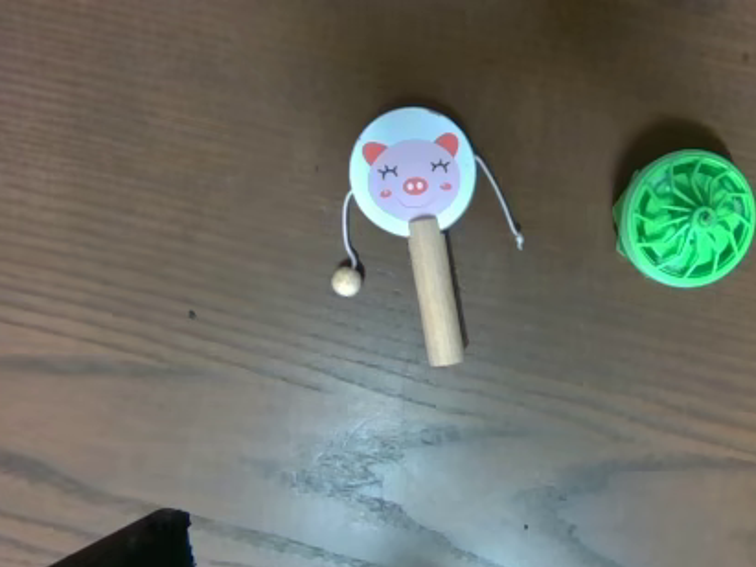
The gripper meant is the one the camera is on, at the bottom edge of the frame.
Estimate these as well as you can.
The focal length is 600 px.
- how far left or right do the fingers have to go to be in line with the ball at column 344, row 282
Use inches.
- 2.0 in left
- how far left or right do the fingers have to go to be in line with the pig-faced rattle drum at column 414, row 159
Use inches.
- 0.8 in left
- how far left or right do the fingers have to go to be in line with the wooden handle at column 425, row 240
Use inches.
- 0.7 in left
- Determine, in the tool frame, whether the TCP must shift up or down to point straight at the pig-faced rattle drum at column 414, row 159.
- up
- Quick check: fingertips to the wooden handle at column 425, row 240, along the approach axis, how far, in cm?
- 15.6 cm
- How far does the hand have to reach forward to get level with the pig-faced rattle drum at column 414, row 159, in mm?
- 169 mm
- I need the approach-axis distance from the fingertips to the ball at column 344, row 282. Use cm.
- 15.6 cm
